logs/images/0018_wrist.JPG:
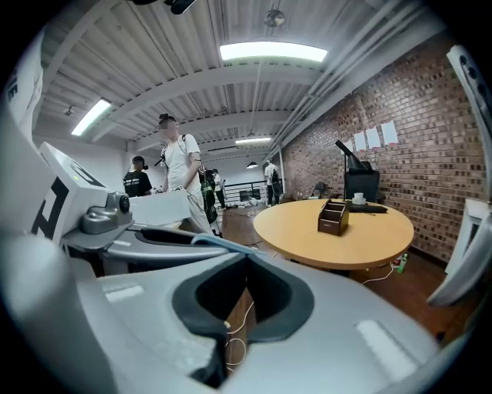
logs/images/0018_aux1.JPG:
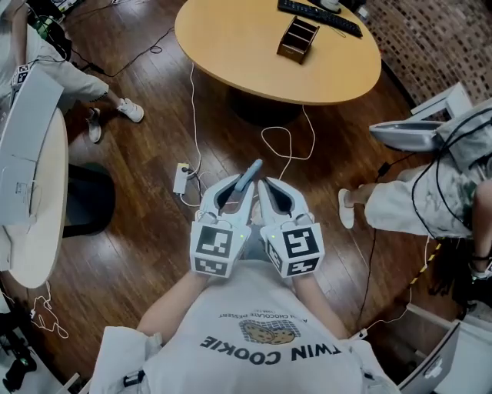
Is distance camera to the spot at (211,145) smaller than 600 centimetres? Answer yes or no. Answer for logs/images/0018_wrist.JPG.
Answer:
yes
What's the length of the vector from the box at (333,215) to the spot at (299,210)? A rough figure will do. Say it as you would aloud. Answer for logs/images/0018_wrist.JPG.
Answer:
forty-one centimetres
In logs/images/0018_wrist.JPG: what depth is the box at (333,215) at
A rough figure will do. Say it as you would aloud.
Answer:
forty-five centimetres
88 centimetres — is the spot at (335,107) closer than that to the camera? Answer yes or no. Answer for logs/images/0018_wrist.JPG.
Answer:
no
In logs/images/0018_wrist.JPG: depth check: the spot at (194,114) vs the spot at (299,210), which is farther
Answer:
the spot at (194,114)
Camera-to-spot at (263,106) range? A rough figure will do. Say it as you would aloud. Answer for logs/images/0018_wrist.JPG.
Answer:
two hundred seventy-two centimetres
